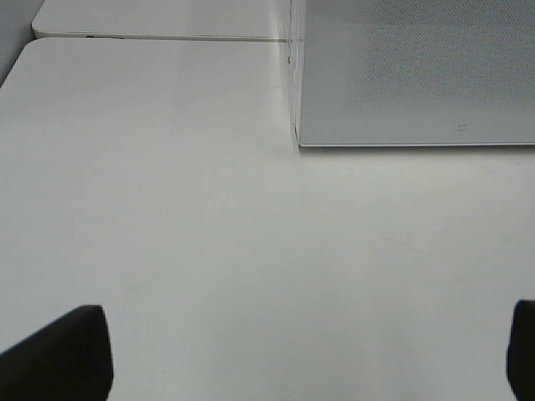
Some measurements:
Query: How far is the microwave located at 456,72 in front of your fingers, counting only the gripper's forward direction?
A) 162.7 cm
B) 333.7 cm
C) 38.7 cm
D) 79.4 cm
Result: C
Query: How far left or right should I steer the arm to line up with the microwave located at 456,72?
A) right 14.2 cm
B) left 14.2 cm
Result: A
